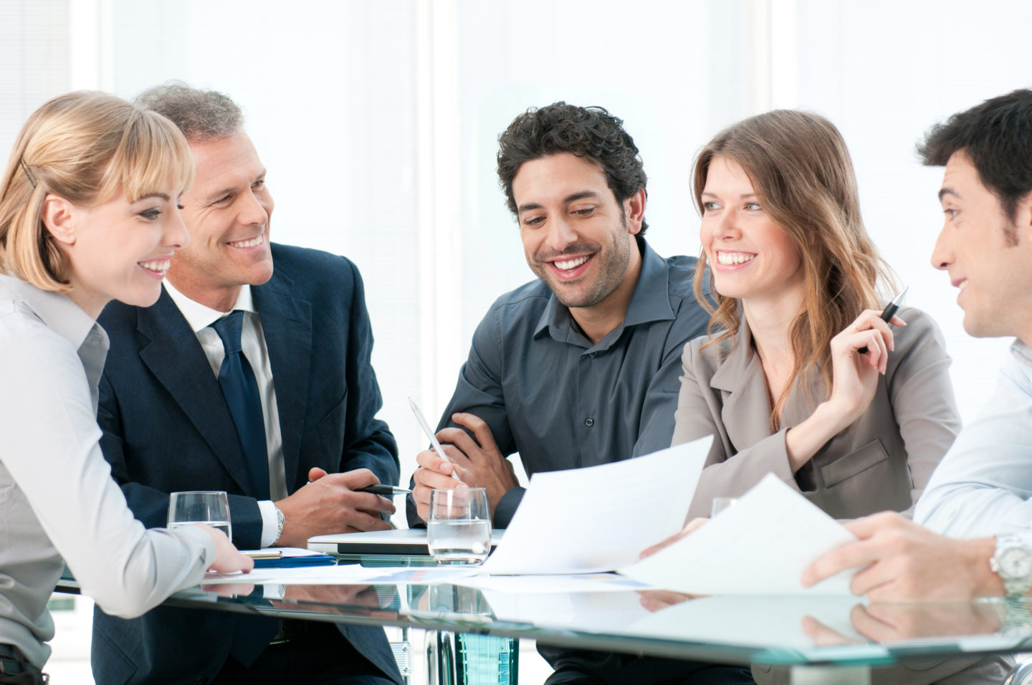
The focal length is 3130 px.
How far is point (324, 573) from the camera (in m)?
3.454
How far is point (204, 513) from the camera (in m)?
3.537
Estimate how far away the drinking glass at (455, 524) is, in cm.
353.0
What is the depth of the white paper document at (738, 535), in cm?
318.5
